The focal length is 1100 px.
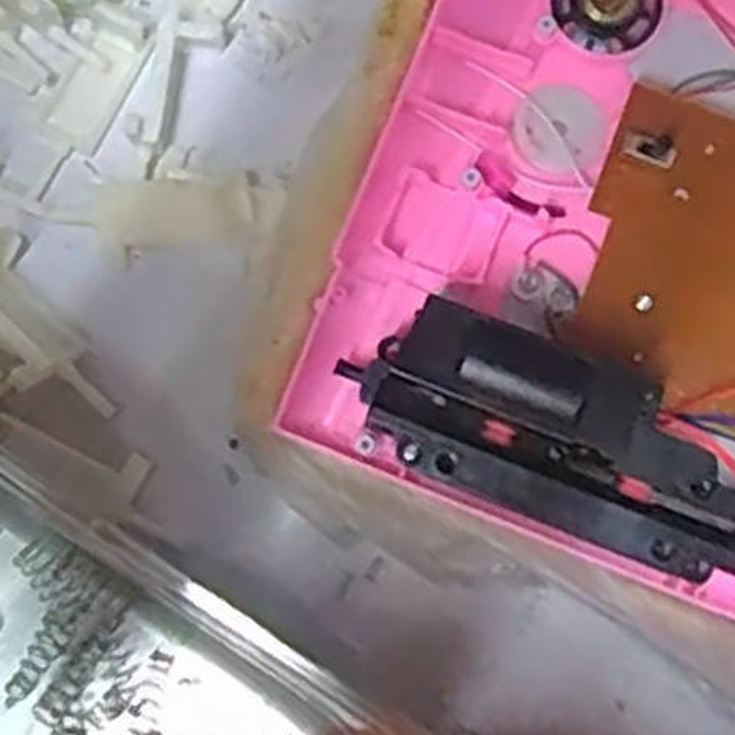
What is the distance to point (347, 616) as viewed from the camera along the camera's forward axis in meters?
0.301

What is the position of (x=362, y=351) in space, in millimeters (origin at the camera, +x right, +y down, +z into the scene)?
(-1, -4, 275)

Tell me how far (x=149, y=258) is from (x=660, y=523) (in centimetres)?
15.4

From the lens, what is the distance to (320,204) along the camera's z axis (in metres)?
0.275

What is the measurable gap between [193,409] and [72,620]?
6.2cm

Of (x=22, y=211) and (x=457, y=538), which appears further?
(x=22, y=211)

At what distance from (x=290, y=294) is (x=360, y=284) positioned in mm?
18

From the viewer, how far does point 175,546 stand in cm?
29.6

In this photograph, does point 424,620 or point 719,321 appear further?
point 424,620

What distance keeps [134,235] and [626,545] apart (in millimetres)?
156

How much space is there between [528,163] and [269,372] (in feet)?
0.276

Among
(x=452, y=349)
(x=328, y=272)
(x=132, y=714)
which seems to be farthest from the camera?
(x=132, y=714)

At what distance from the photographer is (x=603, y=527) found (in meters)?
0.252

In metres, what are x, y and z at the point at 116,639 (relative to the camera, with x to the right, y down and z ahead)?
(-0.065, 0.069, 0.293)

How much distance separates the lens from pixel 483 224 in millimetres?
277

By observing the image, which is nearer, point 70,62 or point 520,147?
point 520,147

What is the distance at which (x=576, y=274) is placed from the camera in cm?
27.8

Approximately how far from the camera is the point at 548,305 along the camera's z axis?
0.273 m

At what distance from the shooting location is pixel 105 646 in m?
0.294

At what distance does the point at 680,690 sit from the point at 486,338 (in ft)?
0.402

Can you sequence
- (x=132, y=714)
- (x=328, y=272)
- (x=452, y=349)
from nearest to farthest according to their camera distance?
(x=452, y=349)
(x=328, y=272)
(x=132, y=714)

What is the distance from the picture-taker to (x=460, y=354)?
0.777 feet

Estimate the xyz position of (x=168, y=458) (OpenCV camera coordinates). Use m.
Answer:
(-0.054, 0.024, 0.301)
